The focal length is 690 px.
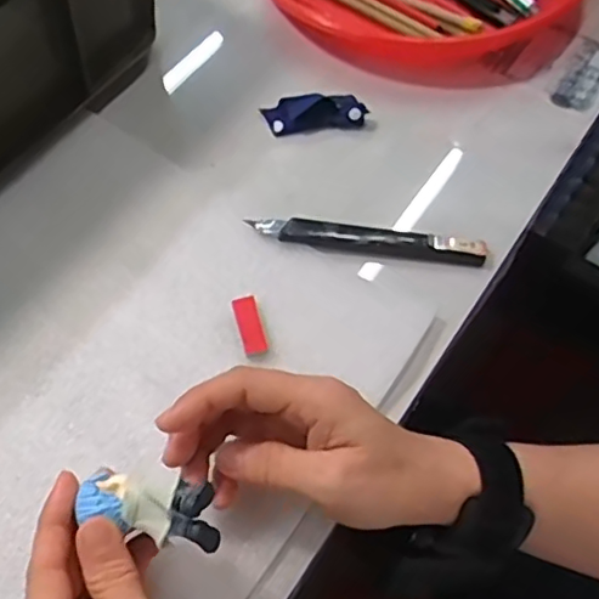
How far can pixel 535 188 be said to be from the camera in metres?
0.456

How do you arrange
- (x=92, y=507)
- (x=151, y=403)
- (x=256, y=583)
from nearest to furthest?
(x=92, y=507)
(x=256, y=583)
(x=151, y=403)

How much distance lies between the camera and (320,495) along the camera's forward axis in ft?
0.944

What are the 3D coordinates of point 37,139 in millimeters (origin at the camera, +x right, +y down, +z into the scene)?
(-169, -103, 439)

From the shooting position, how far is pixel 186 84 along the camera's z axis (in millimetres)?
523

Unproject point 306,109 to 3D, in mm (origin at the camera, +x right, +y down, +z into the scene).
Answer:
(4, -124, 460)

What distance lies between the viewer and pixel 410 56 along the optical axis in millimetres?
488

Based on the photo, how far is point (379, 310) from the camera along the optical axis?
1.300ft

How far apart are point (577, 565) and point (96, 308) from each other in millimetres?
287

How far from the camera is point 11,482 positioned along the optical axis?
331mm

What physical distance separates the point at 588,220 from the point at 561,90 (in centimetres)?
21.2

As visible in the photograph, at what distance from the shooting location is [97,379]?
36.2 centimetres

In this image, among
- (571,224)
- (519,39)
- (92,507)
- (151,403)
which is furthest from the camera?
(571,224)

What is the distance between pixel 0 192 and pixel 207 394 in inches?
8.76

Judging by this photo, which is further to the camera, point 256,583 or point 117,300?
point 117,300

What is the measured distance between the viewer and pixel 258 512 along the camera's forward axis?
333mm

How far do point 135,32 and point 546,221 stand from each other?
0.420m

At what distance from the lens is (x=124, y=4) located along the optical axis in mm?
444

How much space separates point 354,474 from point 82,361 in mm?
166

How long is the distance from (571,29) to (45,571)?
0.501m

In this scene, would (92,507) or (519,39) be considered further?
(519,39)

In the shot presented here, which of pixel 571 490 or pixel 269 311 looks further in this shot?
pixel 269 311

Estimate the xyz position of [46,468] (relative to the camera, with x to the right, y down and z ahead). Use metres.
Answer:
(-0.127, 0.085, 0.336)
